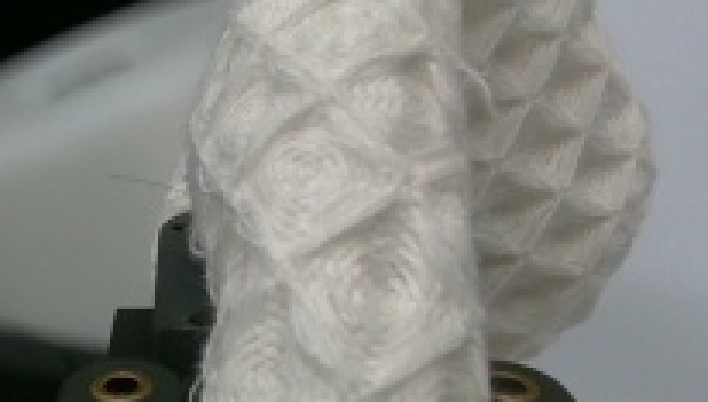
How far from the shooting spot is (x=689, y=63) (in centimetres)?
34.9

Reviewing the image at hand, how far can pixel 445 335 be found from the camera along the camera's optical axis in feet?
0.213

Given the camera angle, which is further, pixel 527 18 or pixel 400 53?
pixel 527 18

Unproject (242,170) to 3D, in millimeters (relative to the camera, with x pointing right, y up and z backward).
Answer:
(-11, 3, -72)

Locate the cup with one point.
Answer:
(36, 211)

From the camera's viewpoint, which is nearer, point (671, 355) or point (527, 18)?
point (527, 18)

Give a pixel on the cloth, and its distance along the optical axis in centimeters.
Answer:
(410, 245), 6.7 centimeters

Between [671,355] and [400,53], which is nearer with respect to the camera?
[400,53]

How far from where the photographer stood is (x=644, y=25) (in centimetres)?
38.1

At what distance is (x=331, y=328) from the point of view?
0.063m

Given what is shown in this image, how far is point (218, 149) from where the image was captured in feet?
0.246

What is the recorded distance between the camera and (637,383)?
0.234 m

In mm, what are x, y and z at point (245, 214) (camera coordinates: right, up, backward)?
(-10, -1, -70)

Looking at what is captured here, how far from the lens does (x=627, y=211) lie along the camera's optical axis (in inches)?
5.51

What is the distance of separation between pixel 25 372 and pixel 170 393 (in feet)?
0.167

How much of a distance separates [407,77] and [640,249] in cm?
22.2

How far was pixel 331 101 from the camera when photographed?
72 mm
